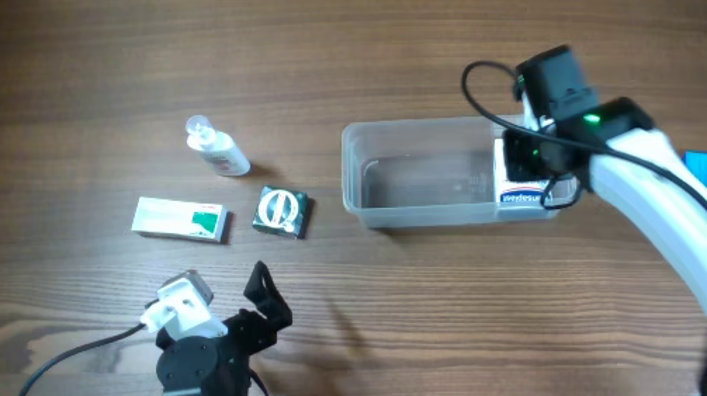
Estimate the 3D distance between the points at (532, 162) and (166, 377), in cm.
44.3
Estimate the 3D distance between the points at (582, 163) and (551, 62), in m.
0.111
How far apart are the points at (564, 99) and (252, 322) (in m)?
0.408
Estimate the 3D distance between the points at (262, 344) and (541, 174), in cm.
37.9
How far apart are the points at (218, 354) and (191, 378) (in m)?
0.032
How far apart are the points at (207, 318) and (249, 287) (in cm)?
5.7
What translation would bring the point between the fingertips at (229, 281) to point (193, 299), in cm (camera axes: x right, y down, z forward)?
-4.3, 2.2, -0.7
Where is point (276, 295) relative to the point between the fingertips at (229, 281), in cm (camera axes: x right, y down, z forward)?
6.5, 1.4, -3.1
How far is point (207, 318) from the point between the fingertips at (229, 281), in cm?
8.5
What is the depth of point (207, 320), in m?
0.714
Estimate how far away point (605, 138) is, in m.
0.563
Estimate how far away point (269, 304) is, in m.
0.719
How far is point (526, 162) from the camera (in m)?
0.753
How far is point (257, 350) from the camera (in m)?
0.740
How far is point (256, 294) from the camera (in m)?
0.714
